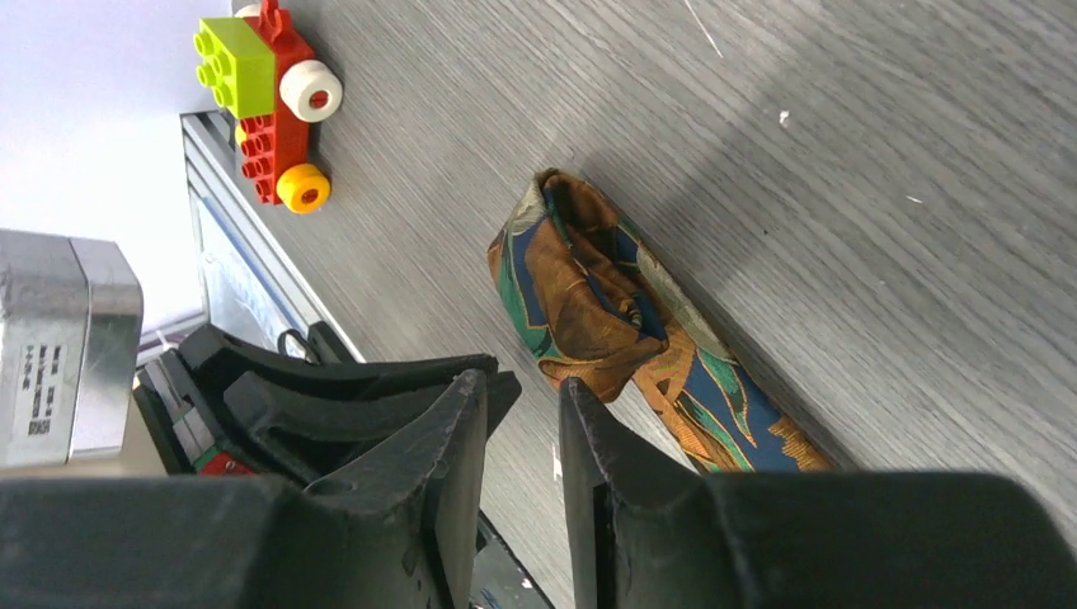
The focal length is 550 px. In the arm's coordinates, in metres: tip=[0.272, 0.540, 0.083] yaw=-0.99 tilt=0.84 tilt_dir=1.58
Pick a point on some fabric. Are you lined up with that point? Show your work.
Fabric: at (611, 326)
Spot straight below the gripper: (568, 349)
Error right in the image: about 0.012 m
Error up in the image: about 0.010 m
Image right, in the arm's axes = (cos(yaw), sin(yaw)) = (cos(-0.99), sin(-0.99)) = (0.549, -0.836)
Image up, in the arm's axes = (-sin(yaw), cos(yaw)) = (0.836, 0.549)
Move = error right * image right + error up * image up = 0.012 * (0.549, -0.836) + 0.010 * (0.836, 0.549) = (0.015, -0.005) m
Goal = tip + move = (0.272, 0.540) + (0.015, -0.005) = (0.287, 0.535) m
Length of the move = sqrt(0.015^2 + (-0.005)^2) = 0.016 m
Lined up (within 0.02 m)? 0.016 < 0.02, so yes
